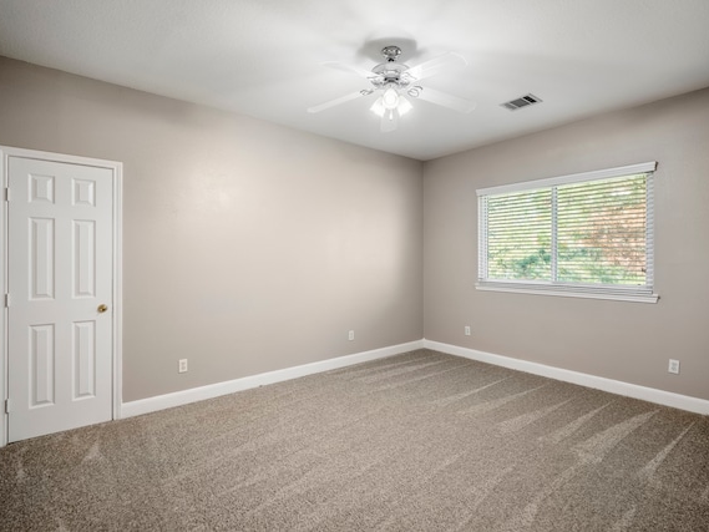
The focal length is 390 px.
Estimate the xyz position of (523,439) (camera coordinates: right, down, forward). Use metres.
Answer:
(1.25, 1.28, 2.87)

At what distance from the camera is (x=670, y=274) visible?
11.4 ft

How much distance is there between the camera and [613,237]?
385 cm

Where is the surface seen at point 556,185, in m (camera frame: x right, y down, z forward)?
(2.23, -0.89, 4.27)

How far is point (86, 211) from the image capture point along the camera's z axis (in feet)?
10.4

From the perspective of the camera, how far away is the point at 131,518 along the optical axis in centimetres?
205

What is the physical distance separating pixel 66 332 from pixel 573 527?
11.9 feet

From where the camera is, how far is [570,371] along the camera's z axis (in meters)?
4.17

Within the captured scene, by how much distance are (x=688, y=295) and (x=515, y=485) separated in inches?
97.8

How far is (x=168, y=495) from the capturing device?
2.25 meters

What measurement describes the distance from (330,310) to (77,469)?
2.76 metres

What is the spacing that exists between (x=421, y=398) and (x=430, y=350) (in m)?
1.88

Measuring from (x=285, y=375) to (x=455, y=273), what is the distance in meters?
2.60

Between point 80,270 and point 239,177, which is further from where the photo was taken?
point 239,177

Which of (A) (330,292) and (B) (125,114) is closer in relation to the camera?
(B) (125,114)

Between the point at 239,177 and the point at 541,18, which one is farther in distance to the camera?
the point at 239,177

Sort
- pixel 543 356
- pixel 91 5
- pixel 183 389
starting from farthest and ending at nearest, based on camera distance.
pixel 543 356
pixel 183 389
pixel 91 5

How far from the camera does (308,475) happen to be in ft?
7.99

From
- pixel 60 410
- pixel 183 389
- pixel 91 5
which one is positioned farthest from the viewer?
pixel 183 389

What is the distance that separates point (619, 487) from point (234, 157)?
4015 mm

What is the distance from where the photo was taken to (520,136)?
4.56m

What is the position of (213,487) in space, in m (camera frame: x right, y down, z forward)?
(-0.82, 1.30, 2.32)

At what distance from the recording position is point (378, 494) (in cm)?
224
